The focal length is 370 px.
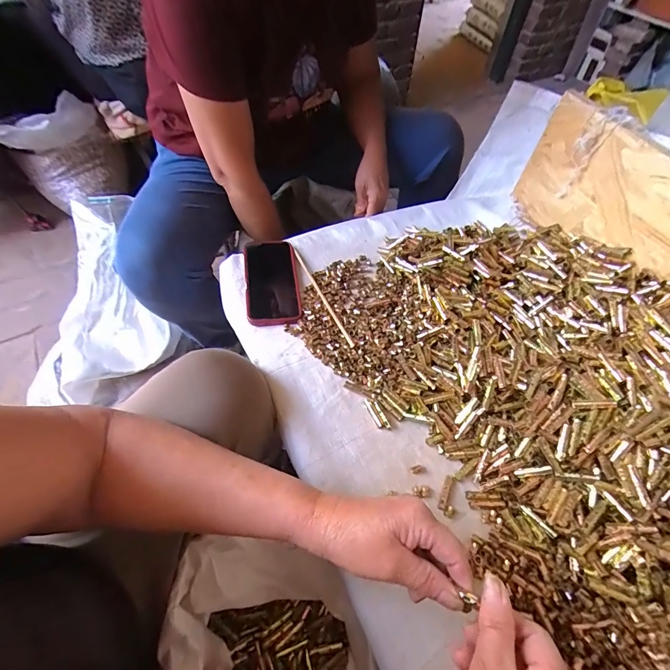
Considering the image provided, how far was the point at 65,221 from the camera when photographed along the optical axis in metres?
1.04

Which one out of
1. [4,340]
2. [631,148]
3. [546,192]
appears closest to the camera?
[631,148]

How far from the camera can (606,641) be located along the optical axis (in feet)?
1.09

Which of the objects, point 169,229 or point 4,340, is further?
point 4,340

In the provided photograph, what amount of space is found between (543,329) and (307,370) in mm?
335

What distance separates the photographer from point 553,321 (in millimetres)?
525

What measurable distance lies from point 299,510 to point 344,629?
0.27 m

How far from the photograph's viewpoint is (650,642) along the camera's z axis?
0.32 m

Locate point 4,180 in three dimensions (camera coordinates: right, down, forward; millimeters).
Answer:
(-822, -386, 927)

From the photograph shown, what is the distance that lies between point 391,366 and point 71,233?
103.5 cm

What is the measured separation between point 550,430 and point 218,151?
0.59 meters

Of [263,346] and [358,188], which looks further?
[358,188]

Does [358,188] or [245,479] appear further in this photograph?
[358,188]

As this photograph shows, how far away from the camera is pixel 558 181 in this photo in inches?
23.38

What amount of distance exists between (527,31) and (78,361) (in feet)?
7.25

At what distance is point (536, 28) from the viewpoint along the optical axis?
1.67m

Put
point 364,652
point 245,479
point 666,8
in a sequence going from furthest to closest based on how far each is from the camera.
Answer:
point 666,8
point 364,652
point 245,479

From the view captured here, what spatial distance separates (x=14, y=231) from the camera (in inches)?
41.03

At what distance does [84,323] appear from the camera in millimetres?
786

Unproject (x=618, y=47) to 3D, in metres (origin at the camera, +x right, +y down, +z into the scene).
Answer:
(1.361, -1.380, 1.788)

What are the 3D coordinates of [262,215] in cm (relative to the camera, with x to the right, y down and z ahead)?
(-14.0, -22.9, 71.5)

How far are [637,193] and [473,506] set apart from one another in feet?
1.54

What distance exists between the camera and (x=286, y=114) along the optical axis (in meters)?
0.66
